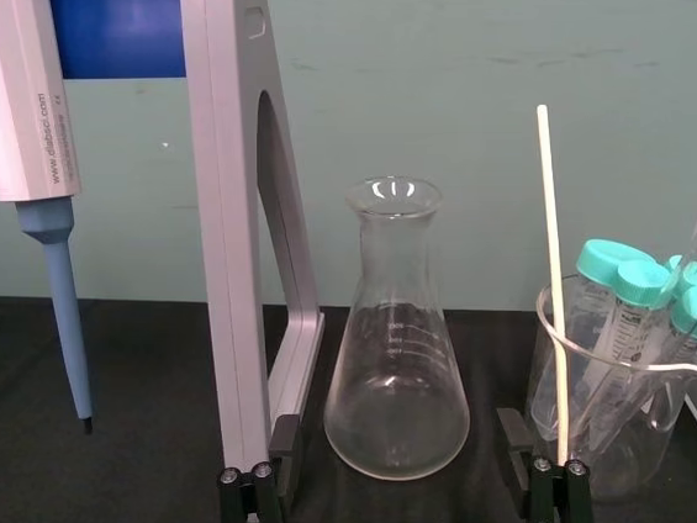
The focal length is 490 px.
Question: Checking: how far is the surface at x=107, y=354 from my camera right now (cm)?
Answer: 37 centimetres

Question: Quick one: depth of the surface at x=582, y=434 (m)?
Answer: 0.23 metres

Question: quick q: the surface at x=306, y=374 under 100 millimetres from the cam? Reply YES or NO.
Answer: NO

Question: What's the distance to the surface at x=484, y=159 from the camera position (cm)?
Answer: 58 centimetres

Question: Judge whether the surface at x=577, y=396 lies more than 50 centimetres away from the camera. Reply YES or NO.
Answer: NO

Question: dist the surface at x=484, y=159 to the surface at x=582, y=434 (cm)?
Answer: 41 centimetres

